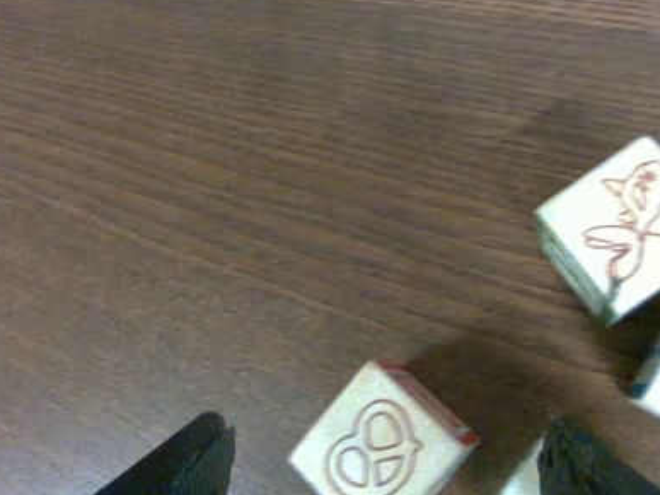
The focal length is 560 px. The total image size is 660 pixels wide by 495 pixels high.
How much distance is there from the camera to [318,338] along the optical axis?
169 mm

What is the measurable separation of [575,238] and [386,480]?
68 millimetres

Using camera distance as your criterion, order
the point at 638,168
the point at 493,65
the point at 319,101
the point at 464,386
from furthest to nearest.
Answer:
the point at 319,101, the point at 493,65, the point at 464,386, the point at 638,168

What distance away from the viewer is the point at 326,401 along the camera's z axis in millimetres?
163

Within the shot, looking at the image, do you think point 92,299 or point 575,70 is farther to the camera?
point 92,299

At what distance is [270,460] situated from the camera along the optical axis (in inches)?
6.48

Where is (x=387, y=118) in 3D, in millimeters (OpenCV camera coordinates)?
(19, -42, 180)

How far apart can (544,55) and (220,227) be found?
0.391 ft

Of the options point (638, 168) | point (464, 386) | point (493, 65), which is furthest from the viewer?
point (493, 65)

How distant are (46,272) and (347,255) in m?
0.12

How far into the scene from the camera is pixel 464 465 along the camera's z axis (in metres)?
0.14

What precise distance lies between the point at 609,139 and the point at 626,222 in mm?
47

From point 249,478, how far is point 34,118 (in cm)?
17.2

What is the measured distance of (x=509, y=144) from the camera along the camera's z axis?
0.16 metres

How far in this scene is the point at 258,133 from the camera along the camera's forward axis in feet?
0.65

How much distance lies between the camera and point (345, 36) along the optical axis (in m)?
0.19

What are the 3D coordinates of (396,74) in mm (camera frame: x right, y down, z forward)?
(23, -58, 183)

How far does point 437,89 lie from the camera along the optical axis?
176 mm

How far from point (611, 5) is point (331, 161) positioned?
10.0 centimetres

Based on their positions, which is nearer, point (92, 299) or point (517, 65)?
point (517, 65)

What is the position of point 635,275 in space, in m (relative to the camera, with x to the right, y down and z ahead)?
(0.066, 0.006, 0.113)

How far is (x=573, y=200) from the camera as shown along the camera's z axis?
12.2 cm
